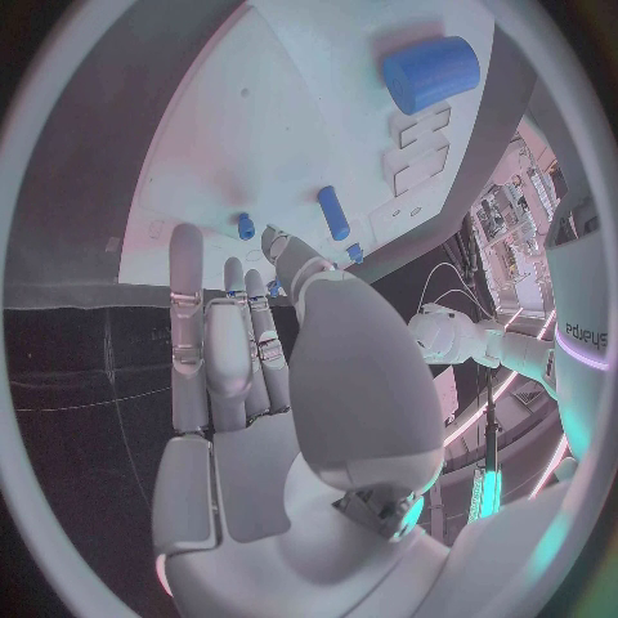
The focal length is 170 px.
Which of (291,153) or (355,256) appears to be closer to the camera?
(291,153)

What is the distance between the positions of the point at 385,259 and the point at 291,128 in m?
0.473

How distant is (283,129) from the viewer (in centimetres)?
8.9

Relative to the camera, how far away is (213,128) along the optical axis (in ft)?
0.234

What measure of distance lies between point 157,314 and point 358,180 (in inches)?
33.29

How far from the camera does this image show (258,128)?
8.3 centimetres

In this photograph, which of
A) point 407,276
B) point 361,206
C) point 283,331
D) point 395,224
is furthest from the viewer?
point 283,331

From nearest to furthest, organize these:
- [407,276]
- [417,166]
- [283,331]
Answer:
[417,166] → [407,276] → [283,331]

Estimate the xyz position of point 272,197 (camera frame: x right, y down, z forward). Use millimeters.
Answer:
(-26, -76, 137)

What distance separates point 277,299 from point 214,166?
14.01 inches

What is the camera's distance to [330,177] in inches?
5.50

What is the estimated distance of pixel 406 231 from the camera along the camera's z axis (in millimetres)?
326

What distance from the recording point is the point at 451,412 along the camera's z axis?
0.901 meters

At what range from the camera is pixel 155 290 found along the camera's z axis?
18.9cm

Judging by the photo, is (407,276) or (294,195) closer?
(294,195)

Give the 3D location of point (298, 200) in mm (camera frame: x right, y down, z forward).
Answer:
(-4, -81, 152)

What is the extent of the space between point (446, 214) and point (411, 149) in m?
0.331

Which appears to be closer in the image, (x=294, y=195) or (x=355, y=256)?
(x=294, y=195)

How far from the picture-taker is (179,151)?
0.234ft

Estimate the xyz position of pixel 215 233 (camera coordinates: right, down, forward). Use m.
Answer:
(-0.080, -0.055, 0.143)

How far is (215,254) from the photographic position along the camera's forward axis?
0.590 ft

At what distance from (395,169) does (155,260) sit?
24.9 centimetres

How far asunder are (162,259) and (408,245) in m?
0.554
